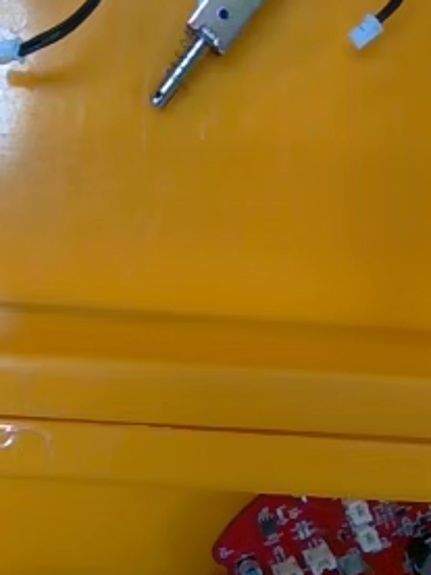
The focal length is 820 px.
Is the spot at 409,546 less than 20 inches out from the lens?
yes

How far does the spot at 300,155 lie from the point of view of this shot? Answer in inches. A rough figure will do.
roughly 10 inches

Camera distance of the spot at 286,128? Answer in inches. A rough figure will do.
roughly 10 inches

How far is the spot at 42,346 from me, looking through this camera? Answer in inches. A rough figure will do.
roughly 8 inches

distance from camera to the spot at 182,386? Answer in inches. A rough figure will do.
roughly 8 inches

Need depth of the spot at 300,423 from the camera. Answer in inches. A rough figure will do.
roughly 8 inches

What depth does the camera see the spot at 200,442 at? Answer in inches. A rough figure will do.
roughly 8 inches

